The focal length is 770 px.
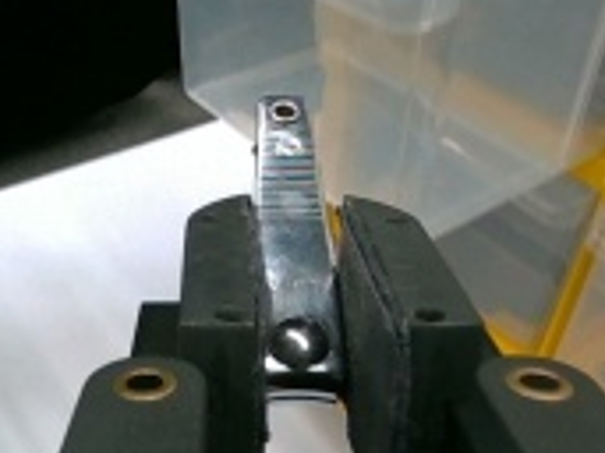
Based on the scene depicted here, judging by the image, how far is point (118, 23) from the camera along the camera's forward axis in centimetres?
158.9

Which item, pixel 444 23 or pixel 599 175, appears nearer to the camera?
pixel 444 23

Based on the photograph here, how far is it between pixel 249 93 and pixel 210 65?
0.068 ft

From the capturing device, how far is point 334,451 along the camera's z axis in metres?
0.41

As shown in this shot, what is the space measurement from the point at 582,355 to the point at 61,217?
15.20 inches

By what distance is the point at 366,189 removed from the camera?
0.700ft

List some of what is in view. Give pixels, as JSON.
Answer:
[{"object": "open clear drawer", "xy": [405, 5]}]

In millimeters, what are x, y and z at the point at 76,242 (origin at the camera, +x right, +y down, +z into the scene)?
(-161, 11, 533)

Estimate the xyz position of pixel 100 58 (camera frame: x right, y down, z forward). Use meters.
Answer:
(-0.435, -0.361, 1.615)

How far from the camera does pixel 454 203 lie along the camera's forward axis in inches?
8.50

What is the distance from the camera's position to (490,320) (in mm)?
332

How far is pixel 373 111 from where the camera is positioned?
19.6cm

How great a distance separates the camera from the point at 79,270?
20.11 inches

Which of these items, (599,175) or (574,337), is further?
(574,337)

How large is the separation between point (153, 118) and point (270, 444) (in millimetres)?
1538

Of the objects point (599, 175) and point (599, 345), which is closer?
point (599, 175)

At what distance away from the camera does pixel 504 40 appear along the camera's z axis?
0.19 metres

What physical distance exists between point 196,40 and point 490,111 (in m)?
0.10
